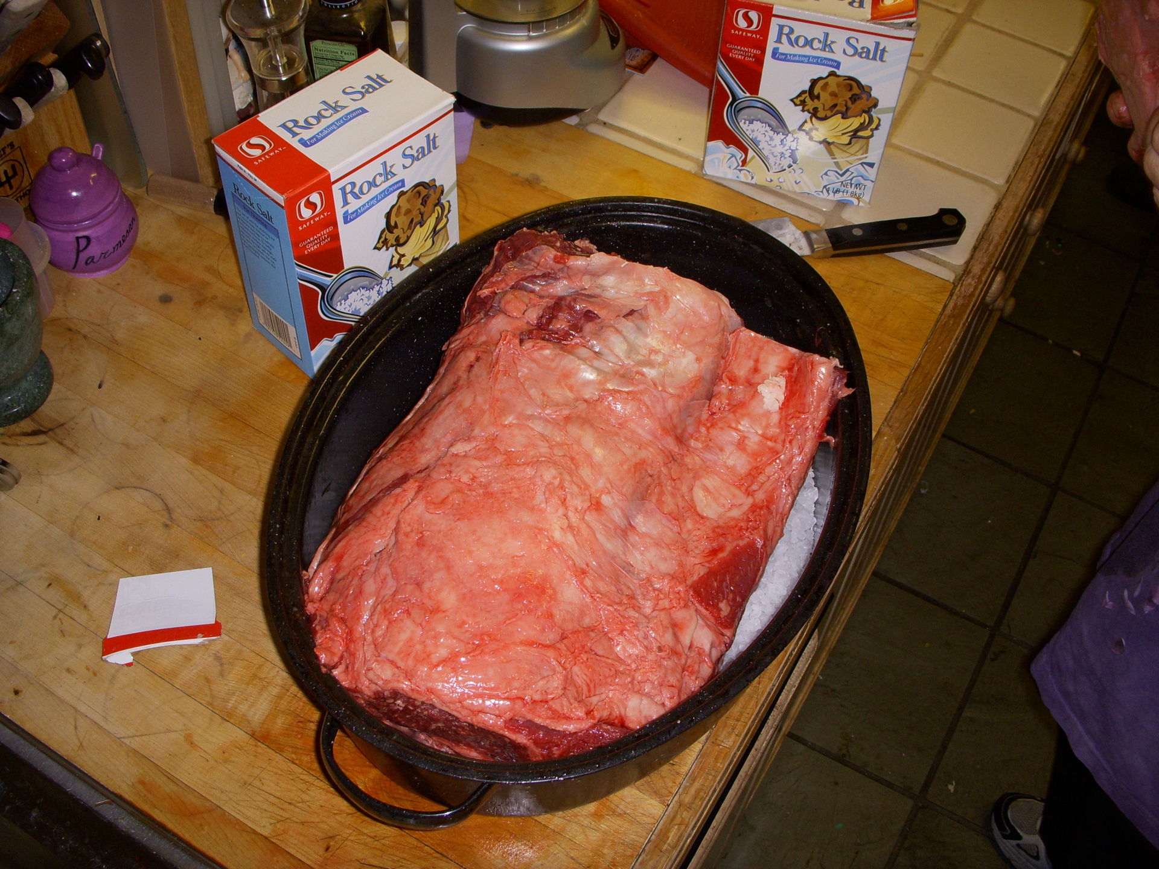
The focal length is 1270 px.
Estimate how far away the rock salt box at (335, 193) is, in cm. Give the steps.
Edge pixels: (244, 286), (452, 96)
Physical size ≈ 20.7 cm
Size in the image = √((452 - 244)² + (286 - 96)²) = 282 px
Distance from the camera = focal length × physical size / size in the image = 1270 × 20.7 / 282 = 93.2 cm
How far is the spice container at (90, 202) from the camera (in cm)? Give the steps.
Edge pixels: (95, 143), (95, 277)
Physical size ≈ 10.3 cm
Size in the image = 277 - 143 = 134 px
Distance from the camera = focal length × physical size / size in the image = 1270 × 10.3 / 134 = 97.6 cm
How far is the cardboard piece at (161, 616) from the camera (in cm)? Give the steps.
Edge pixels: (102, 643), (220, 624)
Physical size ≈ 7.6 cm
Size in the image = √((220 - 102)² + (643 - 624)²) = 120 px
Distance from the camera = focal length × physical size / size in the image = 1270 × 7.6 / 120 = 80.4 cm
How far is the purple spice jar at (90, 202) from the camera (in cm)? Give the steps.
Edge pixels: (96, 143), (95, 276)
Physical size ≈ 10.3 cm
Size in the image = √((96 - 95)² + (276 - 143)²) = 133 px
Distance from the camera = focal length × physical size / size in the image = 1270 × 10.3 / 133 = 98.4 cm
